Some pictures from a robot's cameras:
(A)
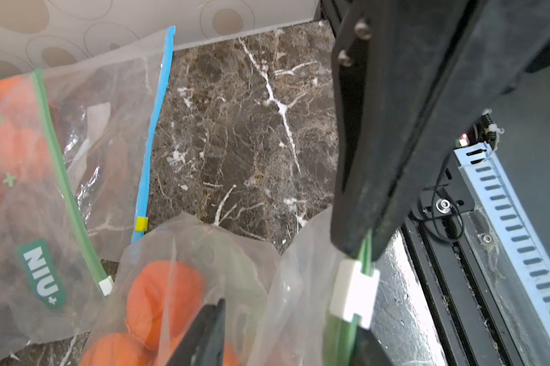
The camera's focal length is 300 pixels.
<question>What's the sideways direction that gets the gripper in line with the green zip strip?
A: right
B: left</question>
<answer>B</answer>
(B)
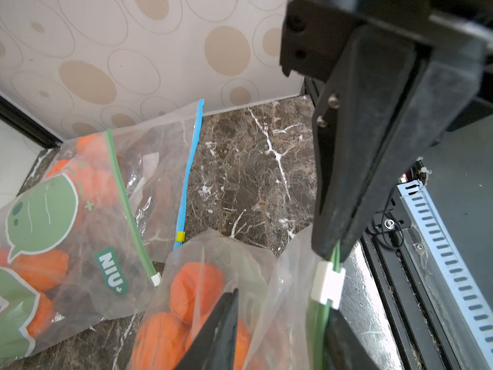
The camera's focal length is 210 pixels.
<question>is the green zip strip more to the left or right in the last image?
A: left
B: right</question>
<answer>A</answer>
